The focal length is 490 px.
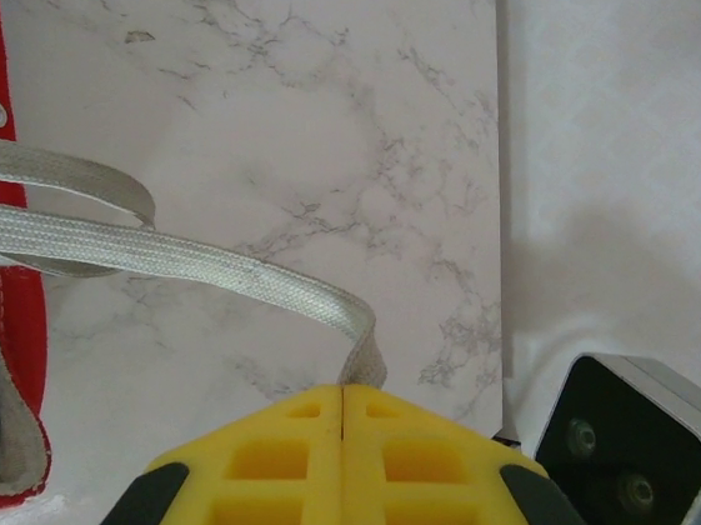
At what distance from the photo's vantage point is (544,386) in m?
0.586

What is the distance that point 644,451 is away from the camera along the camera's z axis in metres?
0.113

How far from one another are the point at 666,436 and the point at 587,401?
0.022m

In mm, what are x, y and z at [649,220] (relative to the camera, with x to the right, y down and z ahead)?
(308, -43, 509)

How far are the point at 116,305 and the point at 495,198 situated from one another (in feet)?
1.397

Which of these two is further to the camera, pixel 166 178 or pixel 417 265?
pixel 417 265

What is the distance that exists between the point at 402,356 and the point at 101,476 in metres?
0.236

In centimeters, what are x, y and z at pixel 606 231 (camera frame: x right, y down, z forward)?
(27.8, -3.3, 53.5)

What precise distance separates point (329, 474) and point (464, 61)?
476mm

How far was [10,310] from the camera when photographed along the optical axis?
12.6cm

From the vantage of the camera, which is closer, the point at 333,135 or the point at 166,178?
the point at 166,178

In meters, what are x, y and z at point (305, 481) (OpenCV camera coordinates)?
(-0.006, 0.028, 0.061)

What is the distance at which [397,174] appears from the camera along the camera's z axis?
37.8 cm

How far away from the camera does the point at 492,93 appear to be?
20.75 inches

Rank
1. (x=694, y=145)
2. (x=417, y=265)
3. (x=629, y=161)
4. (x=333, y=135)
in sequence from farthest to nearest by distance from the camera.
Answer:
(x=629, y=161) → (x=694, y=145) → (x=417, y=265) → (x=333, y=135)

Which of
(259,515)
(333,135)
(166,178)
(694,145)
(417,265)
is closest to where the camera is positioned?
(259,515)

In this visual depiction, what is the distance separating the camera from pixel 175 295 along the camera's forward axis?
22.6cm

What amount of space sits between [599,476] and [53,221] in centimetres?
13.9

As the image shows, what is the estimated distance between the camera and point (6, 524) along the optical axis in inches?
6.79

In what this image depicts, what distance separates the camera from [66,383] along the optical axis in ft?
0.617

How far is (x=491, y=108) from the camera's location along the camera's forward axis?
0.524m

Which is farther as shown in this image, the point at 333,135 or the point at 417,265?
the point at 417,265

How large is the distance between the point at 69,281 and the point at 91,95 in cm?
7.6
